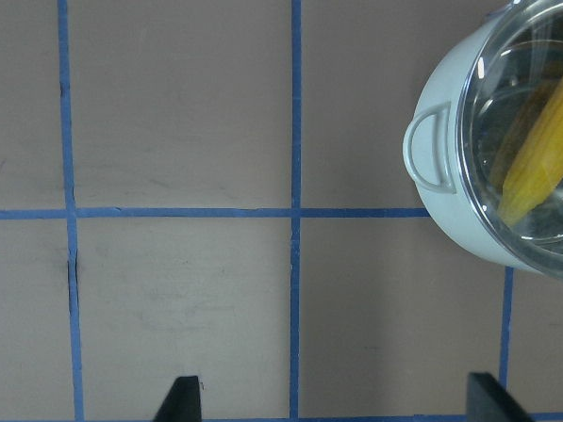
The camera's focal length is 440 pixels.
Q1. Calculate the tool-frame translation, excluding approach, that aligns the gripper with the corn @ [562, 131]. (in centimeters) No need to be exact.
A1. 22 cm right / 12 cm up

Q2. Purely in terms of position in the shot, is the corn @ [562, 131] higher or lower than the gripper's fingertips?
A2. higher

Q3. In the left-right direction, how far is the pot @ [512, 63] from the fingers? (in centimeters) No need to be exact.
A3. 19 cm right

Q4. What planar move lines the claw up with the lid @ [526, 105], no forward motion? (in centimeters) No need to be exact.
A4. 21 cm right / 15 cm up

